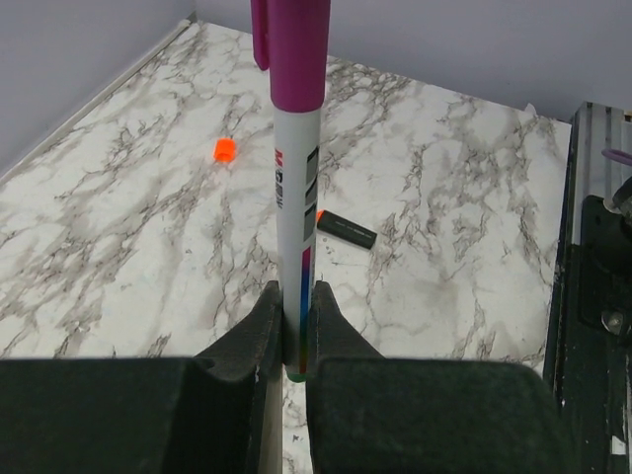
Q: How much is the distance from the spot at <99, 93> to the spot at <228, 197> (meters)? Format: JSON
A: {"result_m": 0.324}
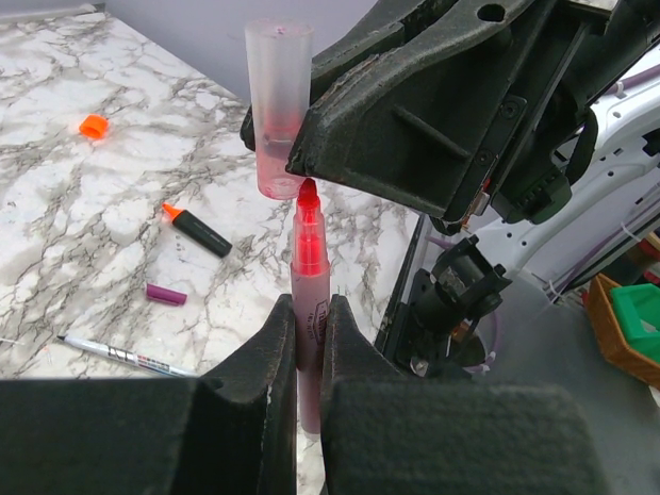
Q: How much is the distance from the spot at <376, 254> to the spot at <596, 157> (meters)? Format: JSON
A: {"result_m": 0.374}
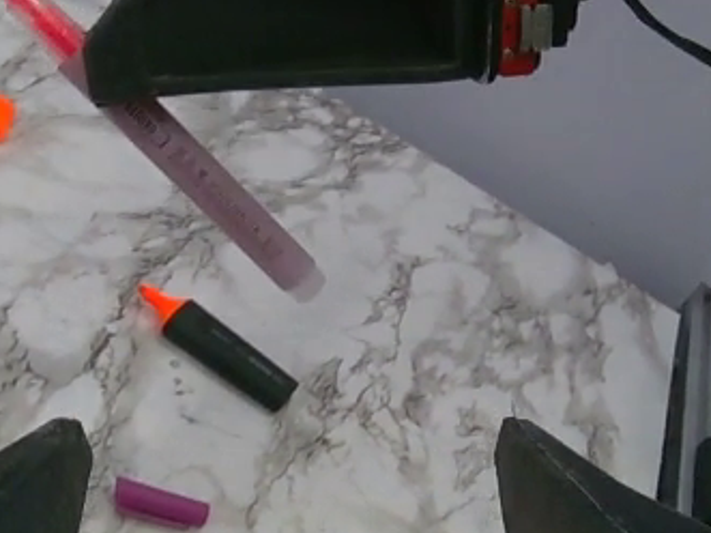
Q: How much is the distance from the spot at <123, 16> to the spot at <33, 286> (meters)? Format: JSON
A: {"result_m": 0.281}
